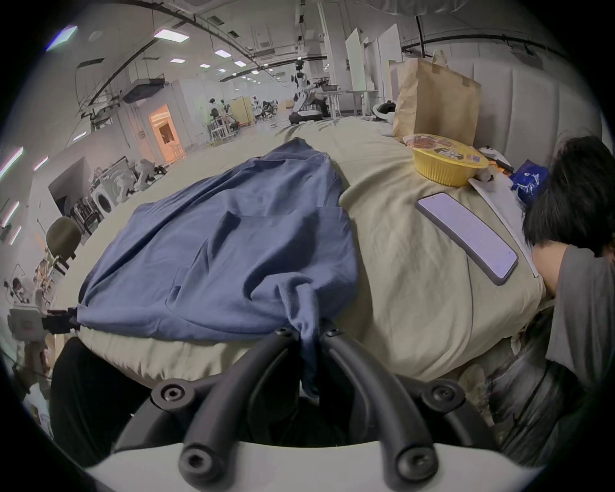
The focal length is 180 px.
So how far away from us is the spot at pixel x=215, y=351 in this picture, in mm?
128 mm
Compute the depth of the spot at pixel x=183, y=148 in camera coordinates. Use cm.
520.2 cm
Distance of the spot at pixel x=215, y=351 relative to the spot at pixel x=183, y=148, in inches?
308.2 in
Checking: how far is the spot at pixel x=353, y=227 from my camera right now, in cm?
21.1 cm
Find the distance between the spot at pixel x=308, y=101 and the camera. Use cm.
320.9 cm
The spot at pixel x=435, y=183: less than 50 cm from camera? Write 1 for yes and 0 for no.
1
